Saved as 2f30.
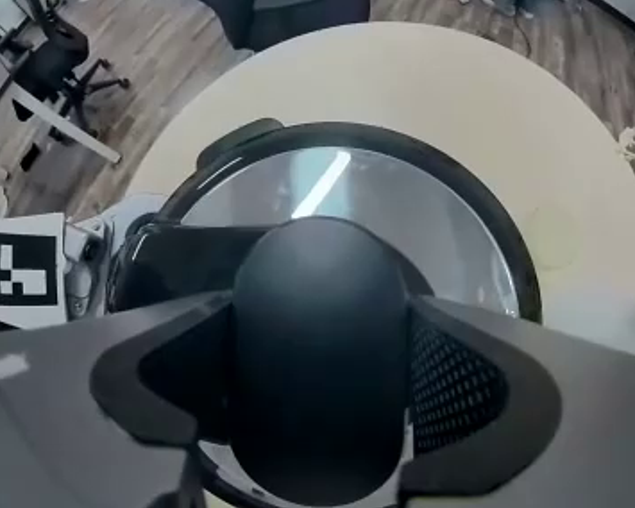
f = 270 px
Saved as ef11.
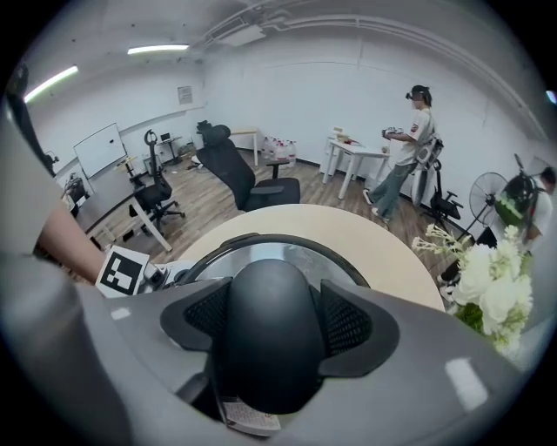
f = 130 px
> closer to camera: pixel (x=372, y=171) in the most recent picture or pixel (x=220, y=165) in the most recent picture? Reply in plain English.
When pixel (x=372, y=171) in the most recent picture and pixel (x=220, y=165) in the most recent picture are compared by distance to the camera, the closer is pixel (x=220, y=165) in the most recent picture.
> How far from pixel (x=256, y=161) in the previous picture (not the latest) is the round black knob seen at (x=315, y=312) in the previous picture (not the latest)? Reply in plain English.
The straight-line distance between the round black knob seen at (x=315, y=312) in the previous picture (not the latest) and pixel (x=256, y=161) in the previous picture (not the latest) is 4.9in.
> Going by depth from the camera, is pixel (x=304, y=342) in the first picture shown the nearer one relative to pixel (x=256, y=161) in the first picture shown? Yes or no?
yes
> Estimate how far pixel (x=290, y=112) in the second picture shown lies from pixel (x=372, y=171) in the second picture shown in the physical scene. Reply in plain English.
In the real scene, pixel (x=372, y=171) in the second picture shown and pixel (x=290, y=112) in the second picture shown are separated by 82.3in, point to point.
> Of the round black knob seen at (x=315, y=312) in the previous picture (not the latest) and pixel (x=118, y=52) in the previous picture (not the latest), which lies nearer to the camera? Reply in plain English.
Of the round black knob seen at (x=315, y=312) in the previous picture (not the latest) and pixel (x=118, y=52) in the previous picture (not the latest), the shallower in depth is the round black knob seen at (x=315, y=312) in the previous picture (not the latest).
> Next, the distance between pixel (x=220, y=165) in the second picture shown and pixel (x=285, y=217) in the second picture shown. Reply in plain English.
Measured point to point, pixel (x=220, y=165) in the second picture shown and pixel (x=285, y=217) in the second picture shown are 30.8in apart.
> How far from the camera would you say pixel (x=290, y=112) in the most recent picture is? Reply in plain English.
In camera coordinates, pixel (x=290, y=112) in the most recent picture has a depth of 93.5in.
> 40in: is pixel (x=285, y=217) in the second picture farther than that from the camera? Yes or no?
no
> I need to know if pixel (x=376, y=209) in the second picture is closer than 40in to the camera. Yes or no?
no
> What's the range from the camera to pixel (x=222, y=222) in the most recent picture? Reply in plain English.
The camera depth at pixel (x=222, y=222) in the most recent picture is 62.4in.
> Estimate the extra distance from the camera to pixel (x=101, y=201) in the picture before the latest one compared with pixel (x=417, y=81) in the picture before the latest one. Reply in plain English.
Along the depth axis, pixel (x=101, y=201) in the picture before the latest one lies beyond pixel (x=417, y=81) in the picture before the latest one by 35.3in.
